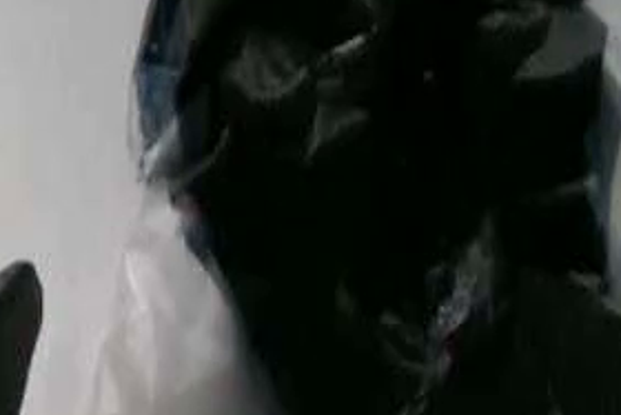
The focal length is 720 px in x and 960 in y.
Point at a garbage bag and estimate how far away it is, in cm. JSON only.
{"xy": [371, 56], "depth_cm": 11.6}
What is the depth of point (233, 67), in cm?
12.1
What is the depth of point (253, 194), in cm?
12.3
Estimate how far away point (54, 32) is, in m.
0.154
